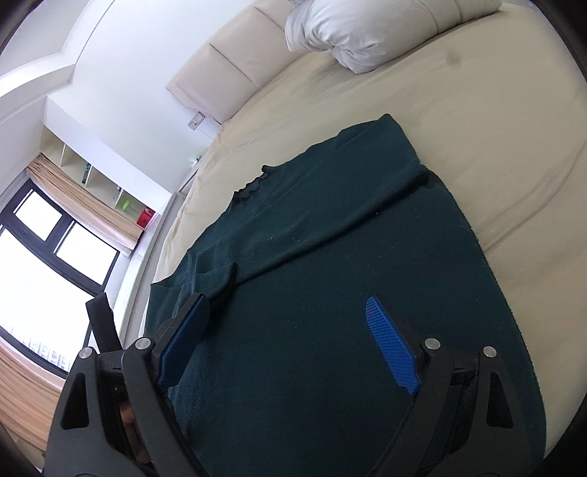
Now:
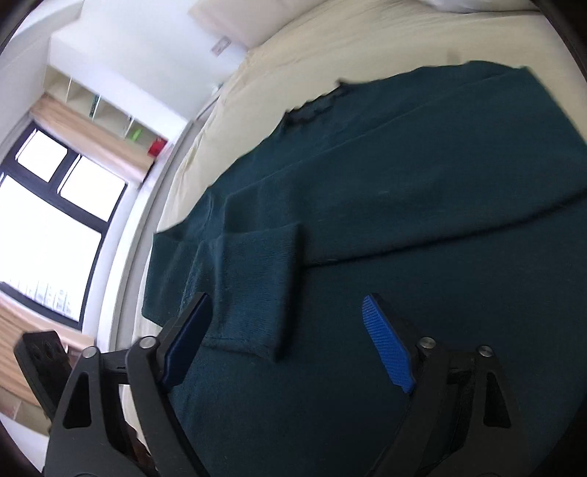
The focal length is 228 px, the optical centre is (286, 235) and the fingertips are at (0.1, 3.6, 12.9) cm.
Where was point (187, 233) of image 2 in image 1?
[174, 283]
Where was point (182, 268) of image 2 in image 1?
[171, 304]
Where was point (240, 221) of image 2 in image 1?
[204, 267]
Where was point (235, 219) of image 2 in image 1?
[202, 266]
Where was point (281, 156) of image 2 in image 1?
[230, 224]
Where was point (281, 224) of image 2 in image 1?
[225, 264]
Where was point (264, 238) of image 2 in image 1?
[216, 273]
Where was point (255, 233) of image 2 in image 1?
[212, 271]
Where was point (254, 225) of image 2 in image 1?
[211, 267]
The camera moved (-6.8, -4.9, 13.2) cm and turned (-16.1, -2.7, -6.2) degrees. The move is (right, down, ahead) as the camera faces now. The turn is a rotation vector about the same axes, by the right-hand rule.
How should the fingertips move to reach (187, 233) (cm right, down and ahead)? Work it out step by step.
In image 1: (174, 283)
Lens distortion: too large to triangulate
Depth ≈ 33.5 cm
Right of the camera ≈ -15.5 cm
Down from the camera ≈ -0.2 cm
From the fingertips = (right, down, depth) - fingertips = (-15.5, -0.2, 33.5) - (0.1, 3.6, 12.9) = (-15.6, -3.8, 20.6) cm
Is that point where the fingertips would close? no
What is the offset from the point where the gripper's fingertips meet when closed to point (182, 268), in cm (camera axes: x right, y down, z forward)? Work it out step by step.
In image 1: (171, 304)
Lens distortion: too large to triangulate
Depth ≈ 28.6 cm
Right of the camera ≈ -14.1 cm
Down from the camera ≈ 4.5 cm
From the fingertips = (right, down, depth) - fingertips = (-14.1, 4.5, 28.6) - (0.1, 3.6, 12.9) = (-14.2, 0.9, 15.7) cm
Is that point where the fingertips would close? no
